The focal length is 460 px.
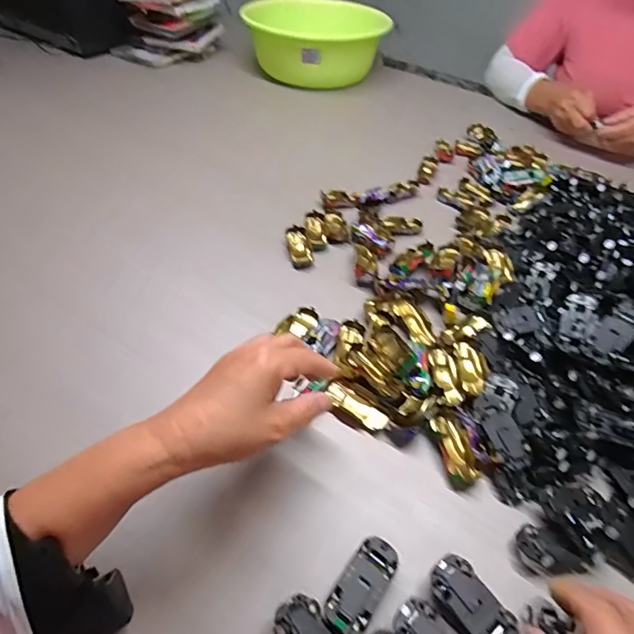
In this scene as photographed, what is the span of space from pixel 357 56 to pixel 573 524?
39.55 inches

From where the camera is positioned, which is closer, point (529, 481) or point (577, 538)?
point (577, 538)

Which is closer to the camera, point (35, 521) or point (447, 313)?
point (35, 521)

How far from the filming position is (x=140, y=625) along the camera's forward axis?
312mm

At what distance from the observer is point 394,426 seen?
0.41 metres

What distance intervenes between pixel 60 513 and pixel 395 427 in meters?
0.27

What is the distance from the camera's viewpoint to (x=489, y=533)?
14.39 inches

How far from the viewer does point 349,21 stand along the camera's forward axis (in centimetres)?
100.7

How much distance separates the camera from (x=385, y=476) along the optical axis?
1.304ft

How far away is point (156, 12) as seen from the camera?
38.06 inches

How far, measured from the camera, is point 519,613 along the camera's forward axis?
12.53 inches

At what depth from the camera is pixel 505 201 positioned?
0.70 meters

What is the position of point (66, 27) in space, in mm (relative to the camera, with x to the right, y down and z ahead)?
(-607, -702, 1125)

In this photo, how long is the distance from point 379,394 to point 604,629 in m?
0.22

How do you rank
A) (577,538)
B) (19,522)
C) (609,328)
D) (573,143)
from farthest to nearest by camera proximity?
(573,143) > (609,328) > (577,538) > (19,522)

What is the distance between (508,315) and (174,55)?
0.97 meters

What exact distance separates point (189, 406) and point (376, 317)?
262mm

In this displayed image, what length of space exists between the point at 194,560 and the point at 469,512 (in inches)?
8.61

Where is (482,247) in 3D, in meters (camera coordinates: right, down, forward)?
(0.222, -0.094, 0.621)

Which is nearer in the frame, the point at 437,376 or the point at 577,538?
the point at 577,538

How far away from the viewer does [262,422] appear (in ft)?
0.99

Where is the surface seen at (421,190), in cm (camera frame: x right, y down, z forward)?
(16.2, -19.5, 71.6)

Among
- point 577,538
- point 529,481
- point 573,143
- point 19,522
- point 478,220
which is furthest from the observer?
point 573,143
